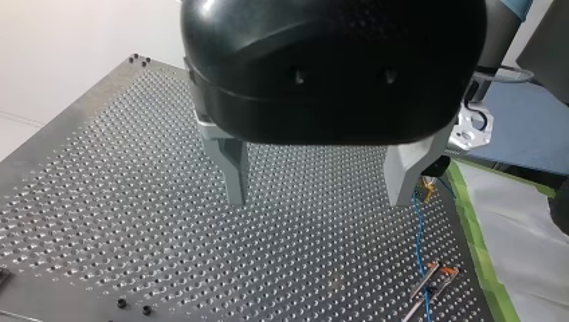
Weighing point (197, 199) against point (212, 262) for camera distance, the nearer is point (212, 262).
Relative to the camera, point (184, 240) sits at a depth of 58.6 centimetres.
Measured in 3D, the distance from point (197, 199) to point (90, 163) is 18.0 centimetres.
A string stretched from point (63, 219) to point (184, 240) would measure 16.2 centimetres.
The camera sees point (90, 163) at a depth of 65.8 centimetres.
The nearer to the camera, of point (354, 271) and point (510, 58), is point (354, 271).
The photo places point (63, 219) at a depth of 55.5 centimetres.
